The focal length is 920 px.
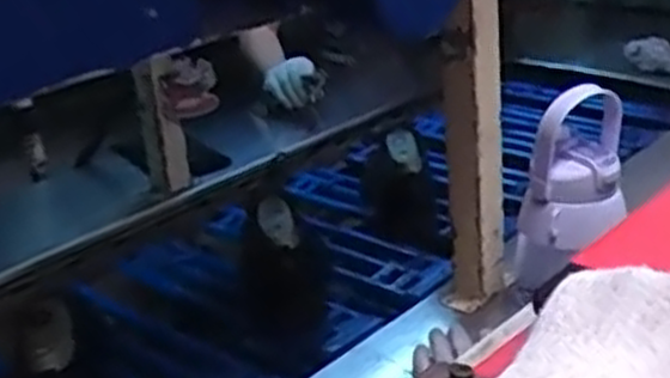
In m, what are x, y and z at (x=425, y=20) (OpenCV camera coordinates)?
(0.092, -0.171, 0.936)

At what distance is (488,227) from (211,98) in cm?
46.3

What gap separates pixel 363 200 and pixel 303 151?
0.17 m

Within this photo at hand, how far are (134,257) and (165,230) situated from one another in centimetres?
9.5

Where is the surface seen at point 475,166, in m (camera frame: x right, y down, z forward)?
(0.133, -0.021, 0.871)

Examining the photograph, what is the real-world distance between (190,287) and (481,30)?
1.592 ft

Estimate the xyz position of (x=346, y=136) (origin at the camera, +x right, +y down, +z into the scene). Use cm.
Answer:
(1.8, -8.1, 144.3)

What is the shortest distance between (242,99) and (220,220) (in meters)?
0.25

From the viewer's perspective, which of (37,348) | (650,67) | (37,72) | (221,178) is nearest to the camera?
(37,72)

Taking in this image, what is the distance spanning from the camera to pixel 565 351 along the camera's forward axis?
0.33 meters

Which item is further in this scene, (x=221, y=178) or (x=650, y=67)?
(x=650, y=67)

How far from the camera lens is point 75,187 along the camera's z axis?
1.38m

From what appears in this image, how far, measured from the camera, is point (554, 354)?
12.96 inches

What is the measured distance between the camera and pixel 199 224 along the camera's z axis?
127.9 cm

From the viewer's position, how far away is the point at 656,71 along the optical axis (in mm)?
1557

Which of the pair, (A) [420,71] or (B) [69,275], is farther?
(A) [420,71]

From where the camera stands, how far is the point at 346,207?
1.33 meters

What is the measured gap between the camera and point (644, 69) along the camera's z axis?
1.57 metres

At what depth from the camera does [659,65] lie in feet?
5.09

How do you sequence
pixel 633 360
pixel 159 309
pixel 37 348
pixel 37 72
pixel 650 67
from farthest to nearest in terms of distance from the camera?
pixel 650 67 → pixel 159 309 → pixel 37 348 → pixel 37 72 → pixel 633 360

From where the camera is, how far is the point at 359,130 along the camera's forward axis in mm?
1461

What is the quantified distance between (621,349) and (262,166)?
1025 millimetres

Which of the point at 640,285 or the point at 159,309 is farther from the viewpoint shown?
the point at 159,309
